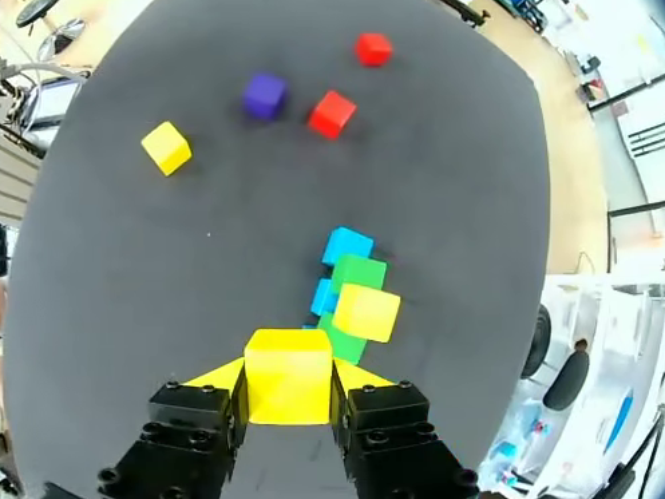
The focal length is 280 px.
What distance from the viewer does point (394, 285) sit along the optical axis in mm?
264

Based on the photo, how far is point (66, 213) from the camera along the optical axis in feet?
0.597

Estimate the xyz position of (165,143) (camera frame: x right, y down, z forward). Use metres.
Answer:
(-0.133, -0.088, 0.190)

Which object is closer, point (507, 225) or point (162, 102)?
point (162, 102)

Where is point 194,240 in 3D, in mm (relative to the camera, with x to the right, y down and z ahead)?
(-116, -9, 219)

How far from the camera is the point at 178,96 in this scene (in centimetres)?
22.3

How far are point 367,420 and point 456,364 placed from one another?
10.25 inches

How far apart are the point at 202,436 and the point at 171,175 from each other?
0.738 feet

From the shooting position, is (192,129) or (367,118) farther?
(367,118)

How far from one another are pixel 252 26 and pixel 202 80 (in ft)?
0.346

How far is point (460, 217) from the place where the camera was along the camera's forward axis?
29.4 cm

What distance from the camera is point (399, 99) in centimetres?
28.8

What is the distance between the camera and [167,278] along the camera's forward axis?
210 mm

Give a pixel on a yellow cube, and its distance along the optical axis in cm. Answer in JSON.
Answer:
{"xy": [287, 364], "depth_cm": 9.5}

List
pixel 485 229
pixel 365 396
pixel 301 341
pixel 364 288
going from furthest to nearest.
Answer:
pixel 485 229
pixel 364 288
pixel 301 341
pixel 365 396

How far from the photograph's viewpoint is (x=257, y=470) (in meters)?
0.213

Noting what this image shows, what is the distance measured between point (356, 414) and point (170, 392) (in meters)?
0.056

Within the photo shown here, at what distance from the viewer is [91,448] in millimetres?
160
